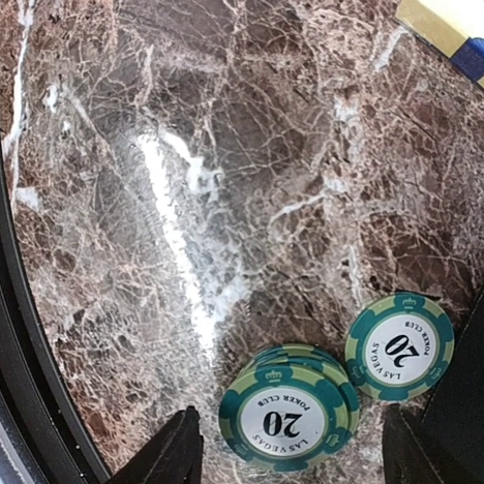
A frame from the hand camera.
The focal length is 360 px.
The sideways correction needed to align the end effector with the green chip at pixel column 400, row 341 is 37 millimeters right.
To be level with the green chip at pixel column 400, row 341, the gripper must still advance 27 millimeters.
